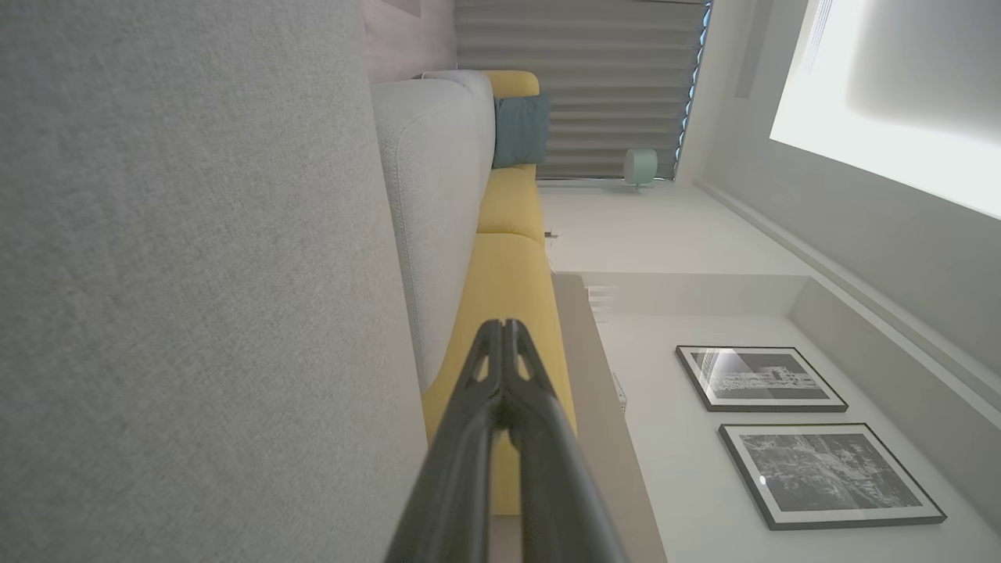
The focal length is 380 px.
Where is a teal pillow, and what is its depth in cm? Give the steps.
Position in the image: (519, 112)
Edges: (520, 163), (522, 97)
Apparent span = √((522 − 520)² + (163 − 97)²) = 66 px
Real span ≈ 43.1 cm
Distance from the camera = focal length × real span / apparent span = 380 × 43.1 / 66 = 248.2 cm
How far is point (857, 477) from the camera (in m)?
1.32
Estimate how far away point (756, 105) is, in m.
2.92
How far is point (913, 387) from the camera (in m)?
1.50
